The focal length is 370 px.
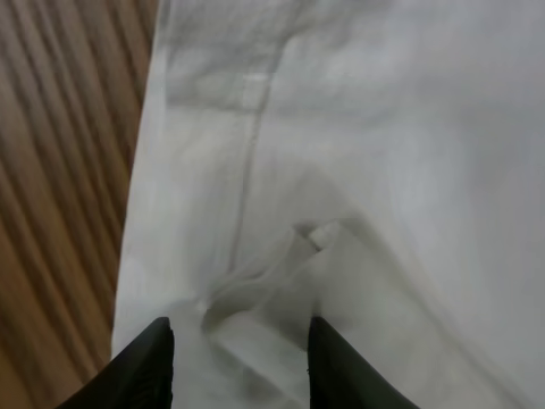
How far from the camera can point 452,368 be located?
0.13 meters

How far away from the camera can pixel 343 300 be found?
12.2 centimetres

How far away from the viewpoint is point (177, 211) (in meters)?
0.11

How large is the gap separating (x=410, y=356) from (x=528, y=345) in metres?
0.04

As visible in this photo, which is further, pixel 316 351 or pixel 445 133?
pixel 445 133

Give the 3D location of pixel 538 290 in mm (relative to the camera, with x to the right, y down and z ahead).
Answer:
(84, 27, 123)

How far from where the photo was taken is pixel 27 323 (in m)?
0.11

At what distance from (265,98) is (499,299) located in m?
0.10

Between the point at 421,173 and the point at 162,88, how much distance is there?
0.08 m

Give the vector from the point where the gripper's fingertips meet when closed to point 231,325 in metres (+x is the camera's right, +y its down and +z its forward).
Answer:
(-0.005, 0.006, 0.026)

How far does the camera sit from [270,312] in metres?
0.12

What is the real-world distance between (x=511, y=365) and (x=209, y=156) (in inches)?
4.91

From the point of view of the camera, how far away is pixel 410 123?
105 mm

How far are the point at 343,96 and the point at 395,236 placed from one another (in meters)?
0.04

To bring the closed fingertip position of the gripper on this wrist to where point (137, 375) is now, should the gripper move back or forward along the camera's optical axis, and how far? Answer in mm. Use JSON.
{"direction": "back", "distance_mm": 31}

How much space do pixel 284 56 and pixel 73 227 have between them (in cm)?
7.8

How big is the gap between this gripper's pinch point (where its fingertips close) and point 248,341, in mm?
31

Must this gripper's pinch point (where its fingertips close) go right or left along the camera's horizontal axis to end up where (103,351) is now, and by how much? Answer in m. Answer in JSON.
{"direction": "left", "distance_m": 0.048}

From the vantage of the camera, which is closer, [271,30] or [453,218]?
[271,30]

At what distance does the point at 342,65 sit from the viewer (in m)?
0.10

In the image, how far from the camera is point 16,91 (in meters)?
0.09

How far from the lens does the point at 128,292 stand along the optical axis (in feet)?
0.37

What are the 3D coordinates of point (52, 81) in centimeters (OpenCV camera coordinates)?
(-5.8, -3.3, 9.2)

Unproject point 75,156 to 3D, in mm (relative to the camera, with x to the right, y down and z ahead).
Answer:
(-55, -14, 99)

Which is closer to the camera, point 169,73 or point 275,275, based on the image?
point 169,73
